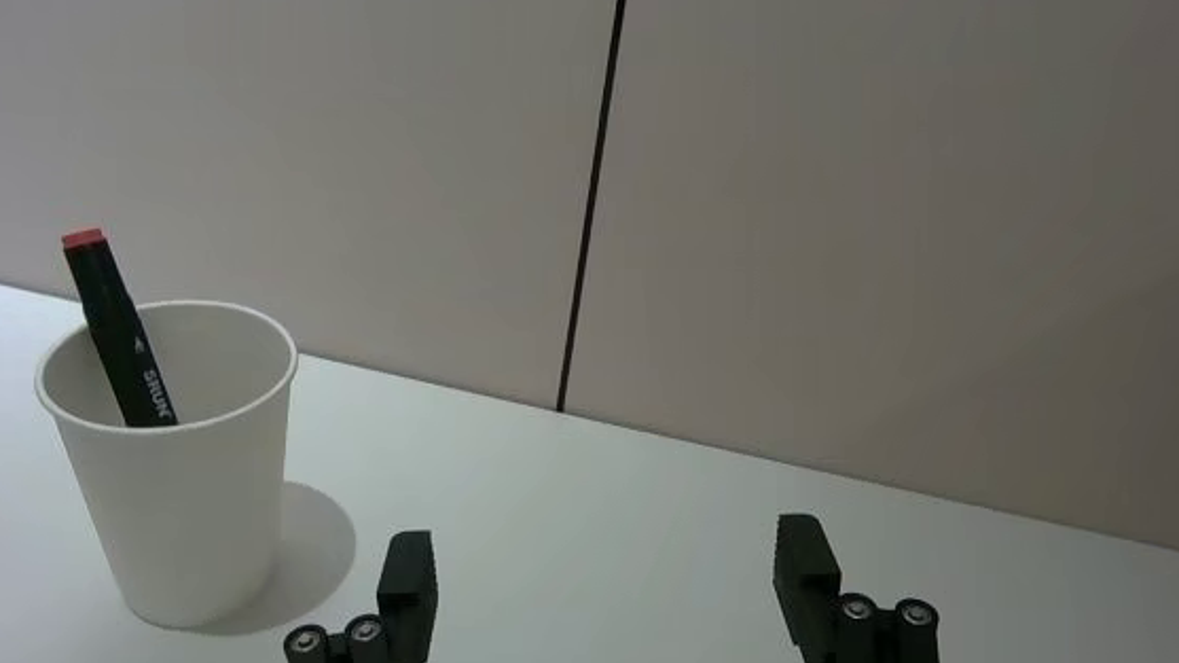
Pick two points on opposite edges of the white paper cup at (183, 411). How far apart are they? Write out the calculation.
Actual size ≈ 12.9 cm
Edges: (140, 308), (258, 589)
Size in pixels = √((258 - 140)² + (589 - 308)²) = 305 px
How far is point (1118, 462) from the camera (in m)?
0.448
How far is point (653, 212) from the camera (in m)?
0.435
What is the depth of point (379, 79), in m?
0.431
